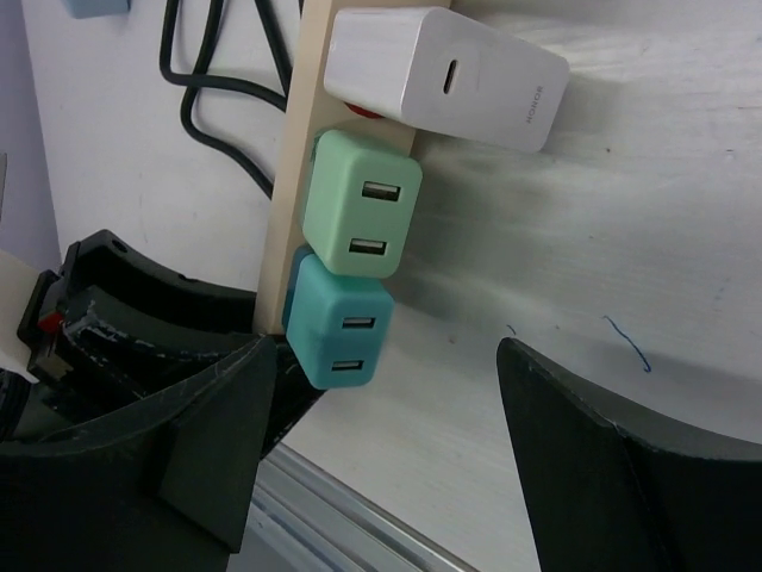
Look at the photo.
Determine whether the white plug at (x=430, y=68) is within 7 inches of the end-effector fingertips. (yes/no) Yes.
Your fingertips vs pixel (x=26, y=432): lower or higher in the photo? Higher.
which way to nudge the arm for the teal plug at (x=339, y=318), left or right Left.
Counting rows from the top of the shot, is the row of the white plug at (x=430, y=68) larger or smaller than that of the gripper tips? Smaller.
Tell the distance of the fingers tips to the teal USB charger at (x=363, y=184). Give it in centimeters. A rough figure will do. 5 centimeters.
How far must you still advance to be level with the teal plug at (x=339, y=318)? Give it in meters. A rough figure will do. 0.01 meters.
